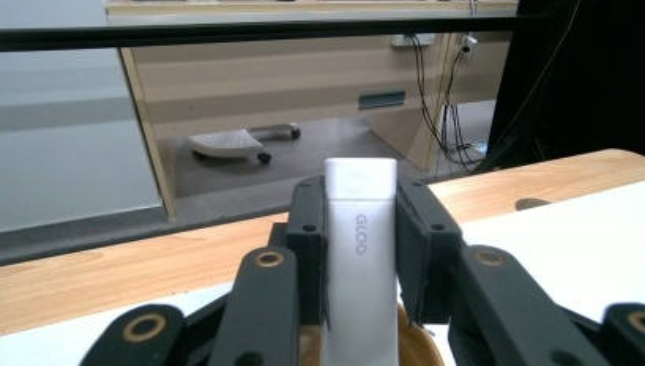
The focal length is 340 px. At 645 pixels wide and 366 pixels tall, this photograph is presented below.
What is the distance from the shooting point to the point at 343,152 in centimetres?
185.3

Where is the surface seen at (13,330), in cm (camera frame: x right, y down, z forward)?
(-20.9, 10.0, 22.9)

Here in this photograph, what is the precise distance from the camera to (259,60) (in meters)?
1.170

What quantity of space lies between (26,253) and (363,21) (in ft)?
4.300

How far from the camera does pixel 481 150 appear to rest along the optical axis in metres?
1.825

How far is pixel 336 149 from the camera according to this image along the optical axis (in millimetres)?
1891

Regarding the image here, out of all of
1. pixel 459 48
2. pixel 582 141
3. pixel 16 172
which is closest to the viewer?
pixel 16 172

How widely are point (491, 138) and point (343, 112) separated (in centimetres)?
60.0

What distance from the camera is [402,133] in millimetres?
1773

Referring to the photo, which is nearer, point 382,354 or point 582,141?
point 382,354

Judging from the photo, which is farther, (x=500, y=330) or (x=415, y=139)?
(x=415, y=139)

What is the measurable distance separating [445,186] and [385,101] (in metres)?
1.096

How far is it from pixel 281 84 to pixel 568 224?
1082mm

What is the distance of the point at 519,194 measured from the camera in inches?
15.06

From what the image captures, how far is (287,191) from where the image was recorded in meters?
1.511

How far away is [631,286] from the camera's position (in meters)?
0.242

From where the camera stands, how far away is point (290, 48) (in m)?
1.185

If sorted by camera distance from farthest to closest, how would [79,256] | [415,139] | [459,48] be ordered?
[415,139] → [459,48] → [79,256]

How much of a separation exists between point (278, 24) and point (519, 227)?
0.747m

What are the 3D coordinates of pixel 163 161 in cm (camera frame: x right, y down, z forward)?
(-59.9, -8.0, 128.3)

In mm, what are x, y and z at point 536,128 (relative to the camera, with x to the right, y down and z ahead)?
(792, -201, 1259)

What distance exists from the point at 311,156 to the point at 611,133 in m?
1.222

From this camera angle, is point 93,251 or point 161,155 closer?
point 93,251
